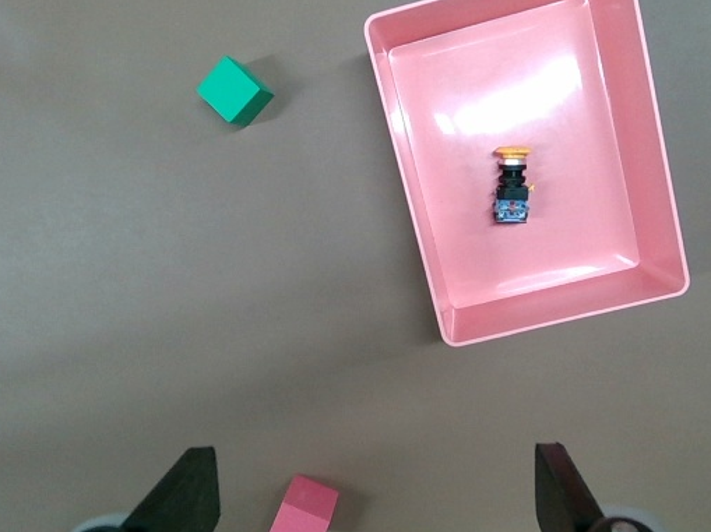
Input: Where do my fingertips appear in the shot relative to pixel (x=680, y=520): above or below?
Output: Above
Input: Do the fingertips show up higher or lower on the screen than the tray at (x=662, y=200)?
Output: Lower
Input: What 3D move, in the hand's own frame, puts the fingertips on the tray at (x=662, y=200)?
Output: Right: 0.255 m; up: 0.072 m; forward: 0.362 m
